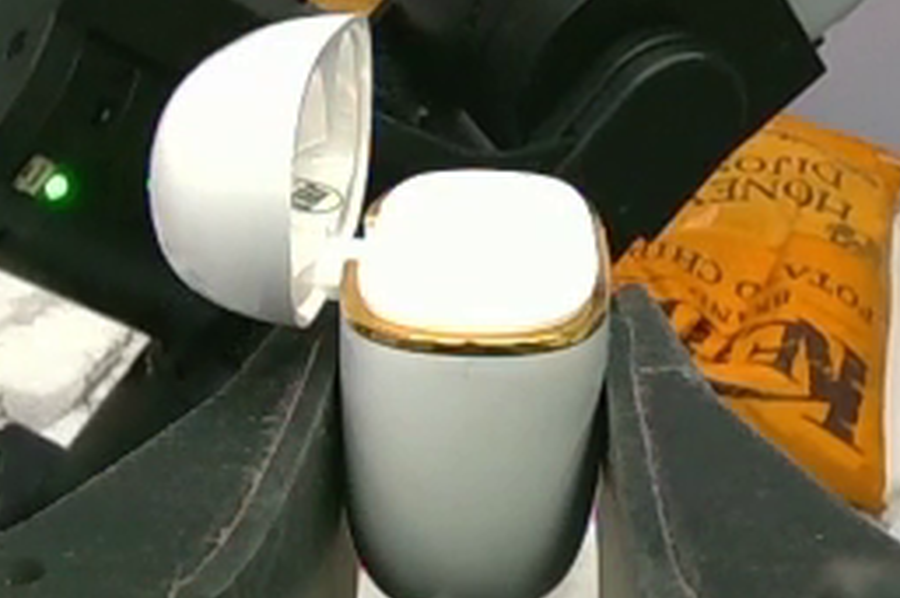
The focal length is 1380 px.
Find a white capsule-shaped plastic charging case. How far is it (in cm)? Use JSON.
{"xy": [471, 288], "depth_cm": 11.1}
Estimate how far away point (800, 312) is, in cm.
58.9
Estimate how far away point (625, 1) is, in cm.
26.0
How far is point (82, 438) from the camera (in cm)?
28.8
